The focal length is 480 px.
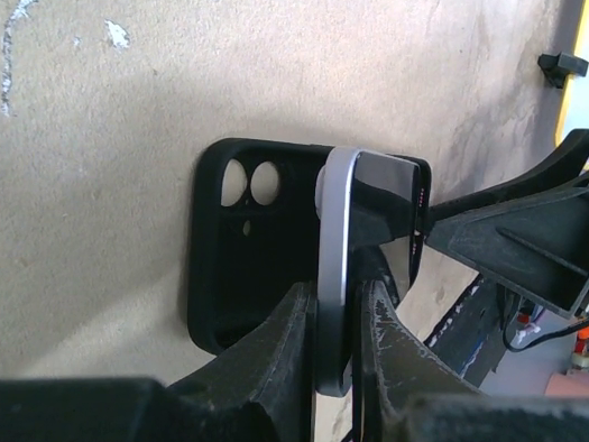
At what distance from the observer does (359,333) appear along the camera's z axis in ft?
0.36

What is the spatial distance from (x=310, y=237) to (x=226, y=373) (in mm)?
122

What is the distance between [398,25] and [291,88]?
0.261 ft

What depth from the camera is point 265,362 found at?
0.09 m

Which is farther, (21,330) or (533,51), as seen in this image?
(533,51)

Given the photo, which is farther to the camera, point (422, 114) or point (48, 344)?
point (422, 114)

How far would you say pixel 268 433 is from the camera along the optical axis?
67mm

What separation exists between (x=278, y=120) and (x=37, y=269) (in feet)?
0.30

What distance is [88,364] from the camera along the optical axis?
0.500ft

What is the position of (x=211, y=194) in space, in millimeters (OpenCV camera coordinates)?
(-26, -9, 162)

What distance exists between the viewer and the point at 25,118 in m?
0.12

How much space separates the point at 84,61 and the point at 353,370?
10.5cm

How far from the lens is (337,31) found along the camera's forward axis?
0.20m

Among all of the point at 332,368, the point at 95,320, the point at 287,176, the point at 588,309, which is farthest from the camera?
the point at 588,309

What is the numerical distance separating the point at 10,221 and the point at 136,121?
1.60 inches

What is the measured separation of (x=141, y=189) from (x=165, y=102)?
0.088 ft

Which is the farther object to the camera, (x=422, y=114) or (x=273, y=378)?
(x=422, y=114)

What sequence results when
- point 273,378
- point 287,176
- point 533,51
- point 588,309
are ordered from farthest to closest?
point 533,51
point 588,309
point 287,176
point 273,378

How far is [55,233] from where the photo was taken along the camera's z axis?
13.7cm

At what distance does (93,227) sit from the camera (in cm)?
14.3

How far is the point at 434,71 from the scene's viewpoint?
26.2cm

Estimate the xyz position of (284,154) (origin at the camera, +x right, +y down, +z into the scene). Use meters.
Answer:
(-0.003, -0.025, 0.182)

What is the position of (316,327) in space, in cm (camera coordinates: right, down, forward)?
(0.6, 2.8, 12.7)
